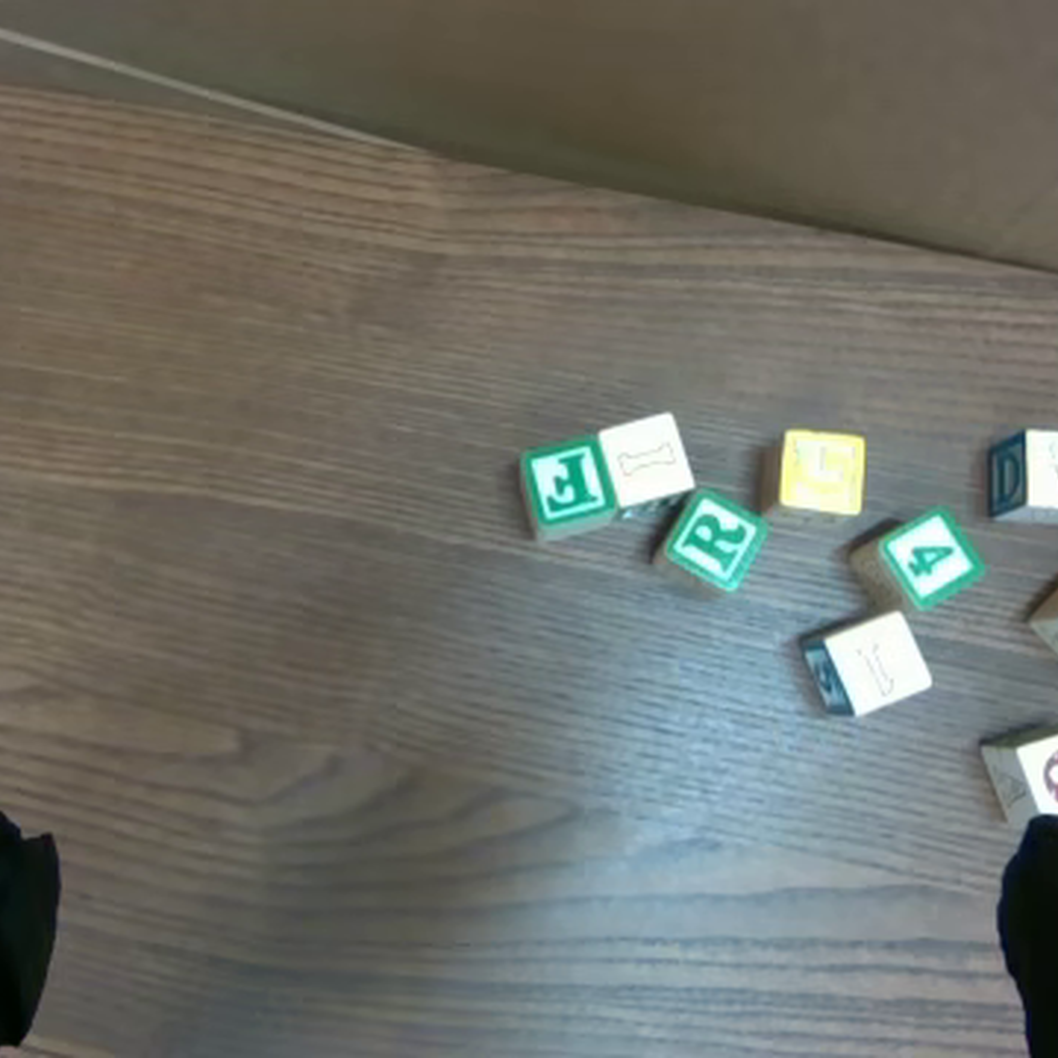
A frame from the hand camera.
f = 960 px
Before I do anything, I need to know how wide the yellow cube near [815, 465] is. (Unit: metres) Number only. 0.035
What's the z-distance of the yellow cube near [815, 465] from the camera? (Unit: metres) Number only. 0.356
